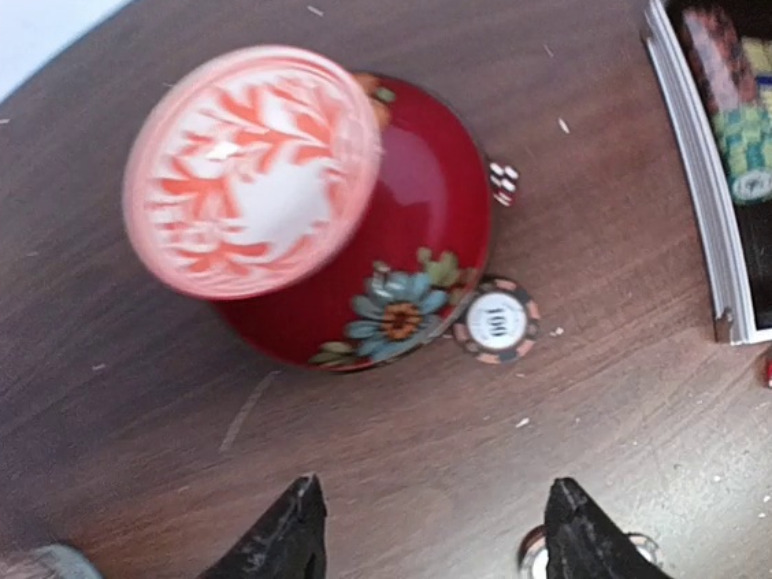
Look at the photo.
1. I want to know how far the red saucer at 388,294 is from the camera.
219 millimetres
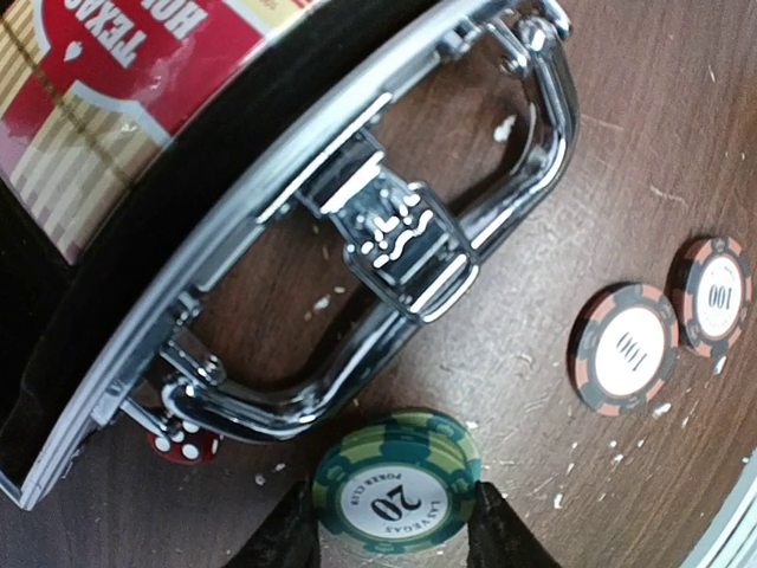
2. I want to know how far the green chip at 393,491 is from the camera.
83 millimetres
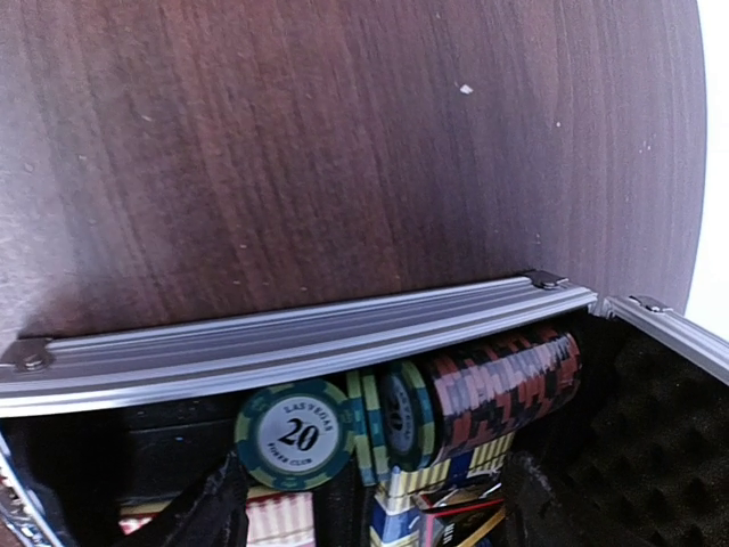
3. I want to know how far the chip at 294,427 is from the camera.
111 millimetres
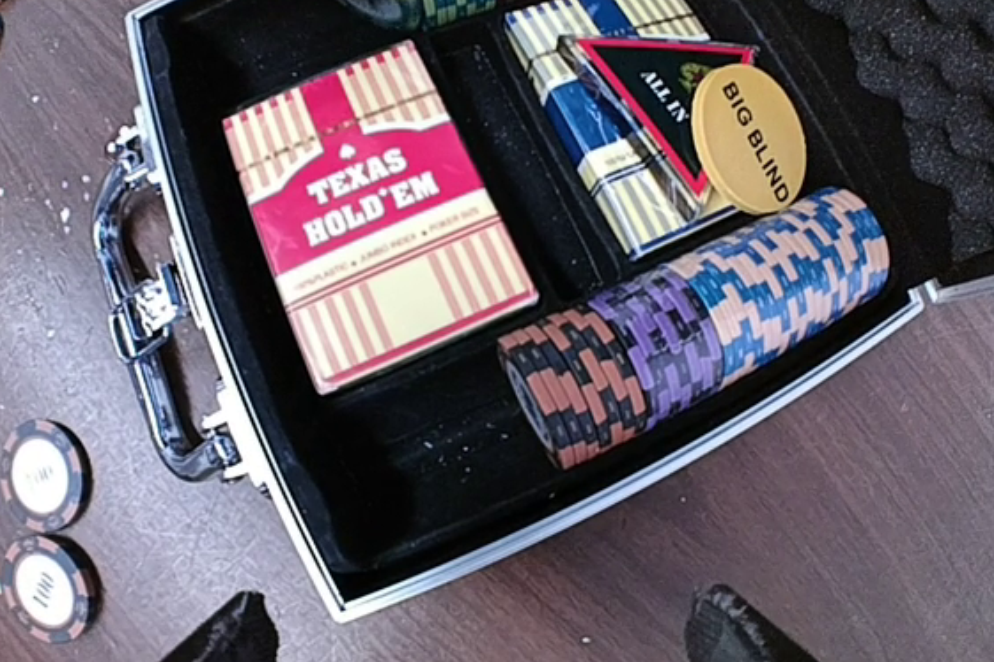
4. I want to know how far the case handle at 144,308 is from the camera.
159 millimetres
